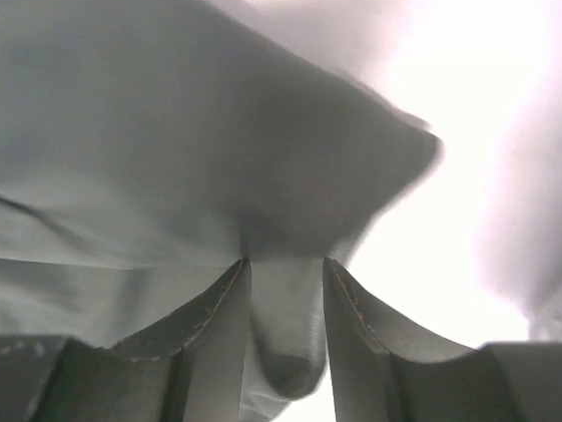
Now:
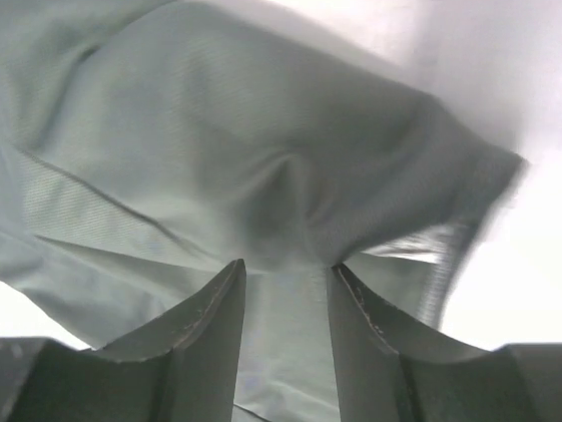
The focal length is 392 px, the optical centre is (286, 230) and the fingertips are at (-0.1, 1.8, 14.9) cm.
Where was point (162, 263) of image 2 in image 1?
[39, 262]
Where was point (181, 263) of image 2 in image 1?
[67, 261]
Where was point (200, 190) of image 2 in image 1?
[116, 183]
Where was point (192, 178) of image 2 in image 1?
[108, 169]
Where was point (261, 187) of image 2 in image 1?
[185, 179]
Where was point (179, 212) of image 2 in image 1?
[80, 204]
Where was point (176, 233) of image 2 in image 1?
[72, 228]
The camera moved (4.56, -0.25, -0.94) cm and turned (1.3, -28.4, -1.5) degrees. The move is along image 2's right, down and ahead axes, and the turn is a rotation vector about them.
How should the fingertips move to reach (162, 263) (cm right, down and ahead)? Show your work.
Same point in image 1: (39, 262)
Lens distortion: small
Without the rotation = (39, 262) rotated by (-1.3, 28.4, 1.5) degrees = (259, 262)
Shift in x = 259 − 162 = 97 px
Pixels from centre = 259 − 286 = -27 px
Depth = (focal length × move right − pixels from centre × move ahead) / shift = (392 × 4.56 − (-27) × (-0.94)) / 97 = (1787.52 − 25.38) / 97 = 1762.14 / 97 = 18.2 cm
Right of the camera = (x − centre x) × depth / focal length = (162 − 286) × 18.2 / 392 = -5.8 cm
Down from the camera = (y − centre y) × depth / focal length = (263 − 230) × 18.2 / 392 = 1.5 cm
Offset = (right, down, depth) − fingertips = (-5.8, 1.5, 18.2) − (-0.1, 1.8, 14.9) = (-5.7, -0.3, 3.3) cm
If I closed now, would that point be between the fingertips? no
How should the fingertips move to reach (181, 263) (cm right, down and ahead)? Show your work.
Same point in image 1: (67, 261)
Lens distortion: small
Without the rotation = (67, 261) rotated by (-1.3, 28.4, 1.5) degrees = (280, 263)
Shift in x = 280 − 181 = 99 px
Pixels from centre = 280 − 286 = -6 px
Depth = (focal length × move right − pixels from centre × move ahead) / shift = (392 × 4.56 − (-6) × (-0.94)) / 99 = (1787.52 − 5.64) / 99 = 1781.88 / 99 = 18.0 cm
Right of the camera = (x − centre x) × depth / focal length = (181 − 286) × 18.0 / 392 = -4.8 cm
Down from the camera = (y − centre y) × depth / focal length = (263 − 230) × 18.0 / 392 = 1.5 cm
Offset = (right, down, depth) − fingertips = (-4.8, 1.5, 18.0) − (-0.1, 1.8, 14.9) = (-4.7, -0.3, 3.1) cm
If I closed now, would that point be between the fingertips? no
